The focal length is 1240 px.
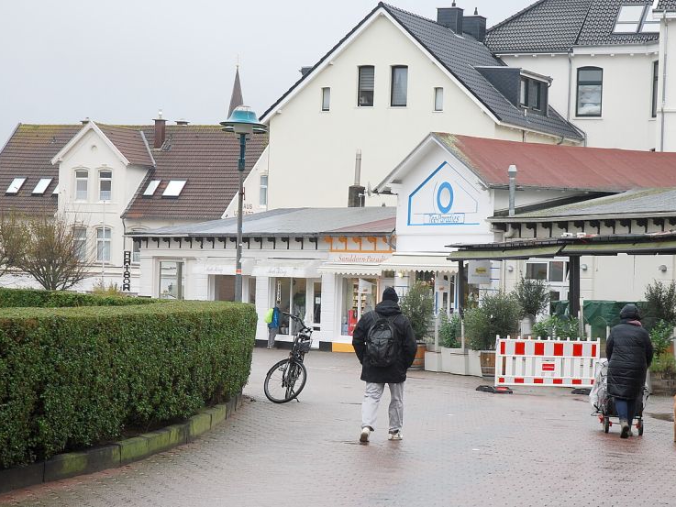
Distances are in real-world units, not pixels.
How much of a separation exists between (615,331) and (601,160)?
2162 centimetres

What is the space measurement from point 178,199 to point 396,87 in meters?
17.0

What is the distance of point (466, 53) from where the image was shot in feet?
161

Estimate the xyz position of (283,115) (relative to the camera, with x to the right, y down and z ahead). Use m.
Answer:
(-2.15, -5.47, 49.42)

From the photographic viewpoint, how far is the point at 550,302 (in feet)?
94.6

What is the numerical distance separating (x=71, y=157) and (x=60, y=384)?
5210cm

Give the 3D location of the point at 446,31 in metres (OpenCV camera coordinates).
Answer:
(4.34, -8.90, 49.75)

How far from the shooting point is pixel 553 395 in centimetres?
2197

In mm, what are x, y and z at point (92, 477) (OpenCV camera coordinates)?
(-2208, 2010, 11194)

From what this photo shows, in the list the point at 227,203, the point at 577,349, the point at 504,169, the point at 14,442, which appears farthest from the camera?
the point at 227,203

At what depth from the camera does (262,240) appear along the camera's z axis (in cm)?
3942

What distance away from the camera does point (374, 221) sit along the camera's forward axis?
3839cm

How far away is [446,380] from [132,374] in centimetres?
1329

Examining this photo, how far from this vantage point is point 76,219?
60652mm

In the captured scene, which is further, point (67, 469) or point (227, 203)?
point (227, 203)

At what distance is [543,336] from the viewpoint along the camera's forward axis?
2447 cm

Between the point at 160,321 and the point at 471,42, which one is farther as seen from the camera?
the point at 471,42

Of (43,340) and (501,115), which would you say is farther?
(501,115)

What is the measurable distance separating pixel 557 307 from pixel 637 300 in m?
2.48

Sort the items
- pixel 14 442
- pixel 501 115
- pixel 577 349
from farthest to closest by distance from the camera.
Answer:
pixel 501 115
pixel 577 349
pixel 14 442

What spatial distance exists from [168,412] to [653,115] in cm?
3839

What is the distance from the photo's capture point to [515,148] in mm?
34643

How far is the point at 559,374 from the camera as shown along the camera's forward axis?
890 inches
